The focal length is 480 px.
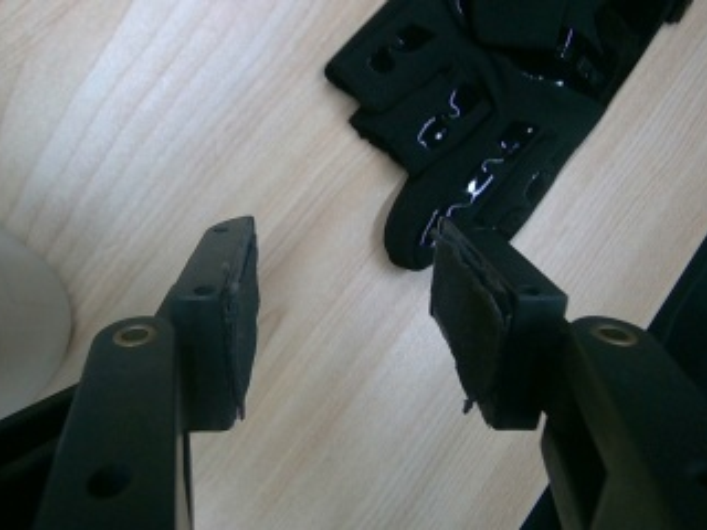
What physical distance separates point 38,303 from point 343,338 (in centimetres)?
10.3

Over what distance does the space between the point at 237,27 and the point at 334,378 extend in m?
0.14

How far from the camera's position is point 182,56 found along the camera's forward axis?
0.595 ft

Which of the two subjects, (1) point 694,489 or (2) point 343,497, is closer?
(1) point 694,489

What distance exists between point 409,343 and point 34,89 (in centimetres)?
17.1

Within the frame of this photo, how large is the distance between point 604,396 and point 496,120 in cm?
14.5

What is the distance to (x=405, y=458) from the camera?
184mm

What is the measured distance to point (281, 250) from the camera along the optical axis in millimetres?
182

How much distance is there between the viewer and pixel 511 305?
0.264 ft

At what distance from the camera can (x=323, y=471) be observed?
17.7 centimetres

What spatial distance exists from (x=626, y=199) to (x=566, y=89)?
55 millimetres

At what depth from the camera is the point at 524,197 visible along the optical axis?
0.19 metres

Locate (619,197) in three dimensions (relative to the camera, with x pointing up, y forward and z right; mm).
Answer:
(29, 212, 113)

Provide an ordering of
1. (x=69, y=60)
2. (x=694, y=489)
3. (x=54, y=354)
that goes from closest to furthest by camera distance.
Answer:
(x=694, y=489), (x=54, y=354), (x=69, y=60)

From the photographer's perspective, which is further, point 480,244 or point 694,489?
point 480,244

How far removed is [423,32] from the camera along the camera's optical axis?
189 millimetres

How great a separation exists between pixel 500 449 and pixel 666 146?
0.15m

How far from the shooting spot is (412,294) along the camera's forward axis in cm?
19.0

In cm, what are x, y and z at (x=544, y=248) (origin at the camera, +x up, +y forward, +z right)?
(0.7, 20.3, 7.8)

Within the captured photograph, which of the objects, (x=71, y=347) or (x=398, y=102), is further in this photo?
(x=398, y=102)

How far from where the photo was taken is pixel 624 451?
5.7 cm

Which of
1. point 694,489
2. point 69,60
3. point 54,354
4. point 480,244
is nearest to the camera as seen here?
point 694,489

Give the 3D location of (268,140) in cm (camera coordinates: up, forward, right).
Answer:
(4.9, 18.5, -3.3)
